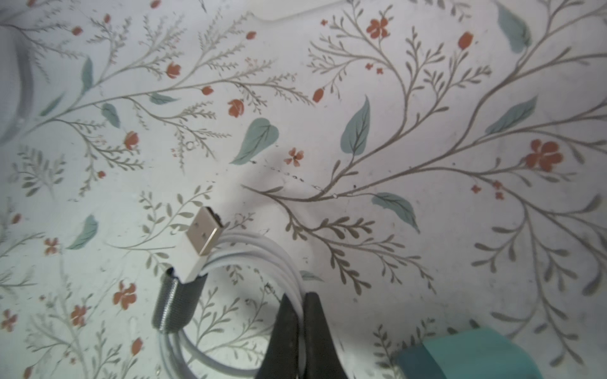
<question>please estimate depth for the teal charger at x=459, y=354
Measure in cm.</question>
<answer>~8.8 cm</answer>
<question>Work out how far pixel x=521, y=135 is from the camera's viewpoint. Measure in cm.</question>
<answer>~10.8 cm</answer>
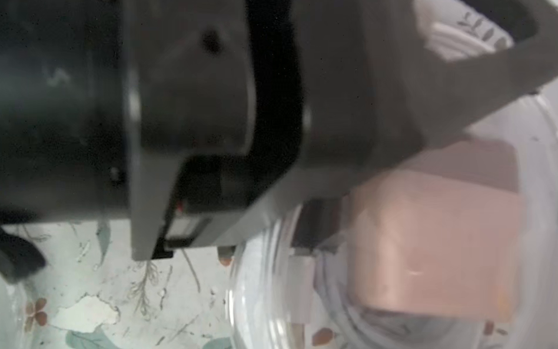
<question>please estimate depth for pixel x=87, y=236
Measure in cm.</question>
<answer>~18.1 cm</answer>
<question>Work out how far pixel x=132, y=286 is from the camera's viewpoint. Measure in cm.</question>
<answer>~16.4 cm</answer>
